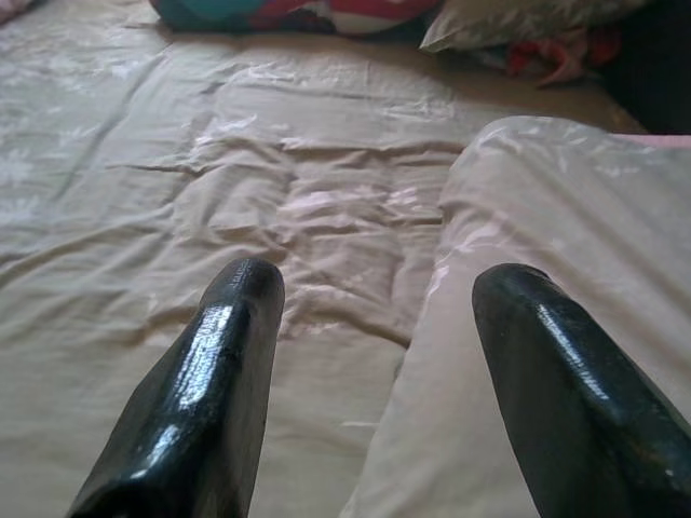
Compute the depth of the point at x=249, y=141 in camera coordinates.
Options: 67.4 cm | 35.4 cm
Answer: 67.4 cm
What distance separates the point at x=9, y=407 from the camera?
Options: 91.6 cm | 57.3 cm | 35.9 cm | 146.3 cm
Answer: 35.9 cm
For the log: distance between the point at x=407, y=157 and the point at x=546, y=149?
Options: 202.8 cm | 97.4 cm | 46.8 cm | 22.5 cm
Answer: 22.5 cm
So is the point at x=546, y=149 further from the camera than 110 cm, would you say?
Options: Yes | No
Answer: No
